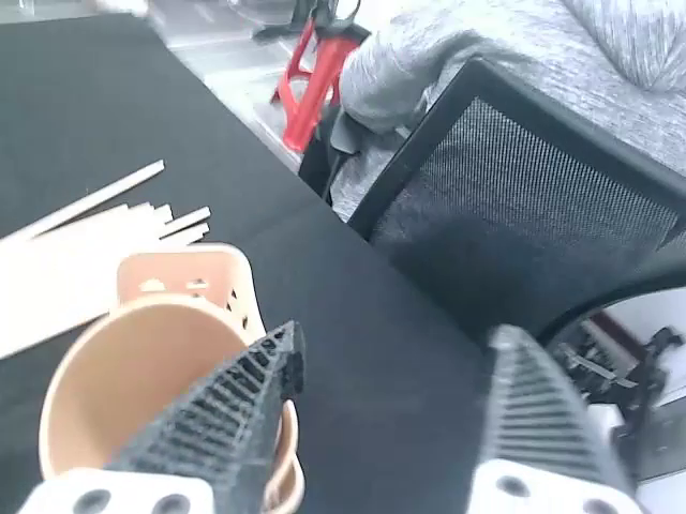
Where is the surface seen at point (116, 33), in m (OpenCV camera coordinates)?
(-0.269, -0.264, 0.597)

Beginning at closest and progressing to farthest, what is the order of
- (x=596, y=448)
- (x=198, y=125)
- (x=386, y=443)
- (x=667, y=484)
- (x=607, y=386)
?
1. (x=596, y=448)
2. (x=386, y=443)
3. (x=198, y=125)
4. (x=667, y=484)
5. (x=607, y=386)

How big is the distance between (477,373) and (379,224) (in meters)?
0.201

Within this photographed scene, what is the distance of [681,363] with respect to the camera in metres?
1.198

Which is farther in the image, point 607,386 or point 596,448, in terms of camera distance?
point 607,386

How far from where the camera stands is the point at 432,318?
0.509 m

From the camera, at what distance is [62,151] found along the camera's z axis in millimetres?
471

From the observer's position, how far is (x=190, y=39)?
188.5 centimetres

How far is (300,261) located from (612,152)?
299 millimetres

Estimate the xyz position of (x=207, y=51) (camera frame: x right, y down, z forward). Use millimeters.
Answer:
(-496, -760, 1874)

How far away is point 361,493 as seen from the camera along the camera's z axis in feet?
1.258

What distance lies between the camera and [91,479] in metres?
0.075

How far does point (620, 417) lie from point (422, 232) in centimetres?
92.3

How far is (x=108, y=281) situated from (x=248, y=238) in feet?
0.437

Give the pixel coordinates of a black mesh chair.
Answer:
(515,205)

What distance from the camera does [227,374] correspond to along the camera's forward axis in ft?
0.350

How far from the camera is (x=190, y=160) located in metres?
0.521

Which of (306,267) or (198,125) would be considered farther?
(198,125)
